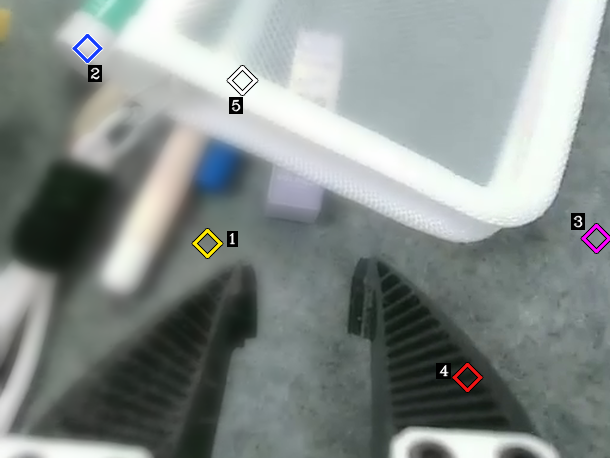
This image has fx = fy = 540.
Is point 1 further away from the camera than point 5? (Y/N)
Y
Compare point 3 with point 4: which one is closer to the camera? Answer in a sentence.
It looks like point 4 is nearer.
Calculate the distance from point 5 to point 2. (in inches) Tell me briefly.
About 2.2 inches apart.
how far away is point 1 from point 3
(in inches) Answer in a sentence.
That's roughly 4.9 inches.
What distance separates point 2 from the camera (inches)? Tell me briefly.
About 6.3 inches.
